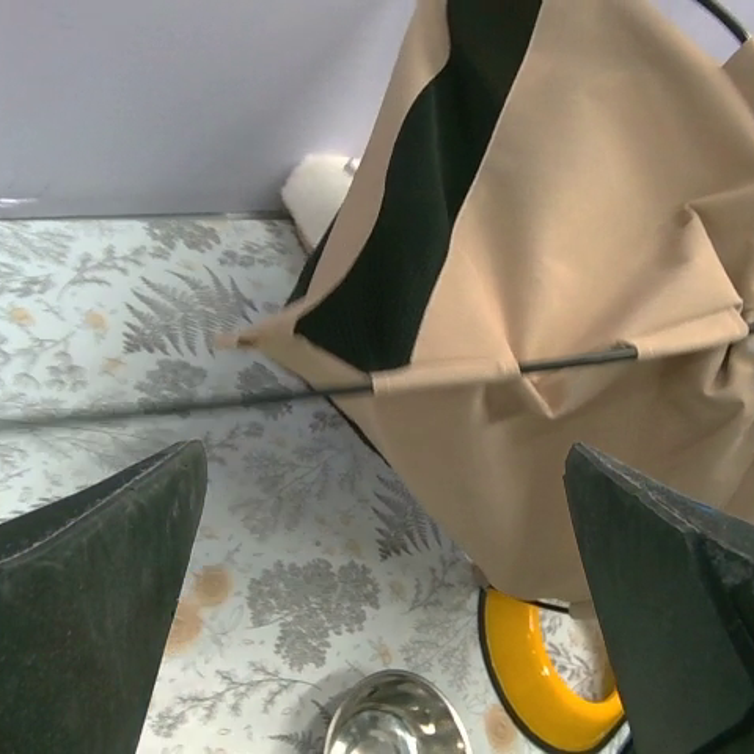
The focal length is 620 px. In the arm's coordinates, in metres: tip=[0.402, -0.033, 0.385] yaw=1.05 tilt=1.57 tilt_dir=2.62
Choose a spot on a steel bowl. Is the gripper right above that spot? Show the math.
Steel bowl: pixel (395, 713)
Going straight down, the gripper lands at: (55, 711)
Error right in the image ≈ 0.255 m
Error up in the image ≈ 0.028 m
Image right, in the arm's axes = (cos(yaw), sin(yaw)) = (cos(1.05), sin(1.05)) = (0.498, 0.867)
Image up, in the arm's axes = (-sin(yaw), cos(yaw)) = (-0.867, 0.498)
Move = error right · image right + error up · image up = 0.255 · (0.498, 0.867) + 0.028 · (-0.867, 0.498) = (0.103, 0.235) m
Goal = tip + move = (0.402, -0.033) + (0.103, 0.235) = (0.505, 0.202) m
Length of the move = √(0.103² + 0.235²) = 0.257 m
Lined up (within 0.02 m)? 0.257 ≥ 0.02, so no
